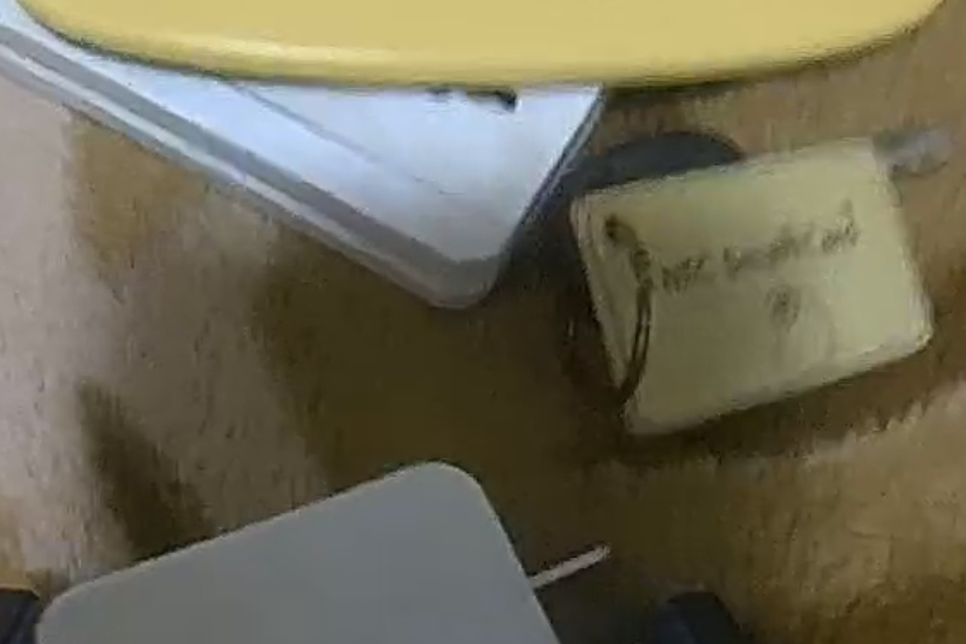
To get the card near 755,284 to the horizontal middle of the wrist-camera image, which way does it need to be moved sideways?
Left.

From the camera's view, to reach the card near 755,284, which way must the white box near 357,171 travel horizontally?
Right.

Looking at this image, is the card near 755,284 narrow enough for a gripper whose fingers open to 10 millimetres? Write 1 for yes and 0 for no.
0

